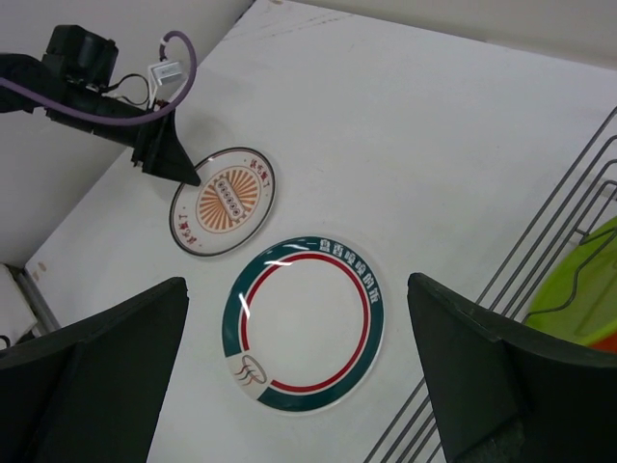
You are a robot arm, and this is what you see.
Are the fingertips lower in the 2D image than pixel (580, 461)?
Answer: no
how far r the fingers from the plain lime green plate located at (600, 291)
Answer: about 10.2 inches
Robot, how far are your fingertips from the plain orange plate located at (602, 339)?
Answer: about 8.5 inches
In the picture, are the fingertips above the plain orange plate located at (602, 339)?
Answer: yes
